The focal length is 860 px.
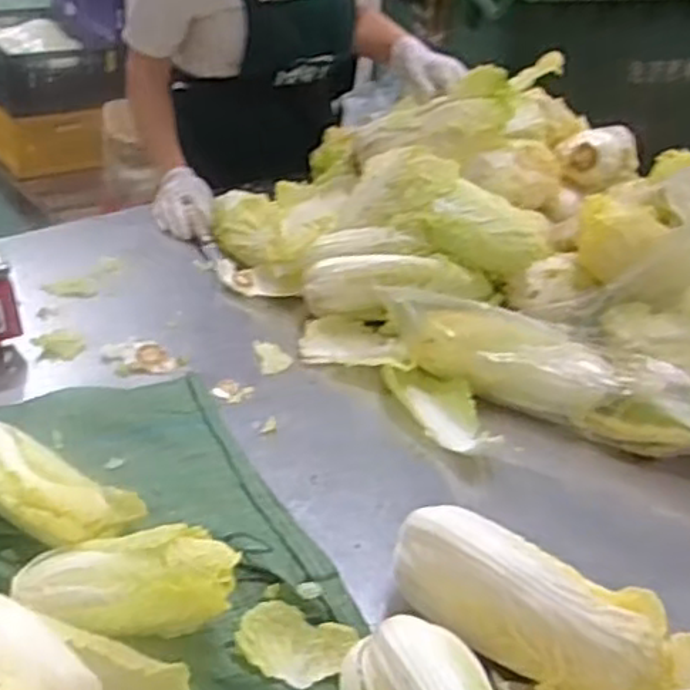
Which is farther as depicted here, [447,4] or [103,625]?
[447,4]

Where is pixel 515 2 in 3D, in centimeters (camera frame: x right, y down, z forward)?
(44.0, -89.7, 237.6)

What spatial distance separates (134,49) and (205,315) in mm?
571

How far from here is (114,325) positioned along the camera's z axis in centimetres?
118.2

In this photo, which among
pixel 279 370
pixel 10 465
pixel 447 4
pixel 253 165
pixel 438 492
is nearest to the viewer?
pixel 10 465

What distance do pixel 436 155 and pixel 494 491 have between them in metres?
0.523

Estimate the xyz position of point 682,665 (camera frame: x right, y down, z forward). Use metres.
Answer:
(0.301, 0.289, 0.802)

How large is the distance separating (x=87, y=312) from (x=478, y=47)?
1700mm

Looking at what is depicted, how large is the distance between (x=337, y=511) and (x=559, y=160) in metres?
0.829

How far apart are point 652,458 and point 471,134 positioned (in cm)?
54.1

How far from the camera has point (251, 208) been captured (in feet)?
4.458

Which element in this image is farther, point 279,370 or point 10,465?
point 279,370

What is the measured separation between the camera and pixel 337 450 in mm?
1015

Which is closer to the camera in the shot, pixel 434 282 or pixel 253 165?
pixel 434 282

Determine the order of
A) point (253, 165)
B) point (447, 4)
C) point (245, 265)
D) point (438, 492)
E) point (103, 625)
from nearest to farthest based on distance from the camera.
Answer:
point (103, 625) < point (438, 492) < point (245, 265) < point (253, 165) < point (447, 4)

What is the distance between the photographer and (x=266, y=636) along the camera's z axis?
0.757 meters

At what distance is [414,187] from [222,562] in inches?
26.69

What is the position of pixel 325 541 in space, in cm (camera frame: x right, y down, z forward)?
(-2.1, 20.2, 88.2)

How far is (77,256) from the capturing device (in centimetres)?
130.4

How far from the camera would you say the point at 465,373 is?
113.0 centimetres

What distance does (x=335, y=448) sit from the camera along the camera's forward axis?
3.340 feet

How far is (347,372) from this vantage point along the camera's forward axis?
112.2 centimetres

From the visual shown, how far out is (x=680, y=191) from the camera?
4.095 feet
